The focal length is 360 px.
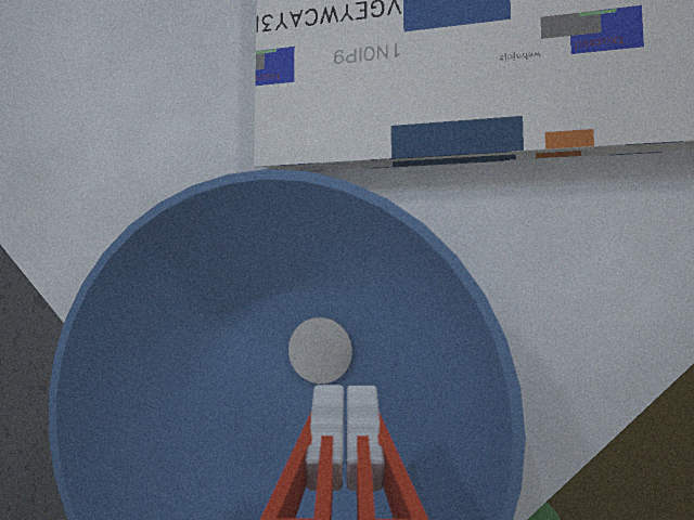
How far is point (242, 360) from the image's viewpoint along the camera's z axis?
138 millimetres

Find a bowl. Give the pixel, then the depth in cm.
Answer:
(220, 376), 13.9 cm

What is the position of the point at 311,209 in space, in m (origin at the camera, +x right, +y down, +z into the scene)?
(-0.011, -0.016, 0.116)

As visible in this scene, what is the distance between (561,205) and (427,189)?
0.05m

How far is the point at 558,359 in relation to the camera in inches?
4.82

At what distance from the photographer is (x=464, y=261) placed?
13.0 centimetres

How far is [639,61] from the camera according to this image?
0.12 m

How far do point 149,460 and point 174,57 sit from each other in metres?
0.16

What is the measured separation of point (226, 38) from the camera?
153 mm

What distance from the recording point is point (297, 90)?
0.442 feet

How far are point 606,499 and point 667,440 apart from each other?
0.494 ft

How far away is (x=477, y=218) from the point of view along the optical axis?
130 mm

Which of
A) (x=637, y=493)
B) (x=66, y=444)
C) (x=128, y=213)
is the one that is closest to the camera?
(x=66, y=444)

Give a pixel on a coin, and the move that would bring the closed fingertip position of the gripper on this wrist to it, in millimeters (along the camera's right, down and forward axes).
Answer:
(320,350), offset (-9, -4, 34)

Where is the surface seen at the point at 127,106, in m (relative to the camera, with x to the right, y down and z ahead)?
(-0.097, -0.068, 0.159)

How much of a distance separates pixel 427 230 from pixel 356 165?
0.05 meters

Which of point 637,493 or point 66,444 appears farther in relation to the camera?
point 637,493

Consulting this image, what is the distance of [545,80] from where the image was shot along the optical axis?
119mm
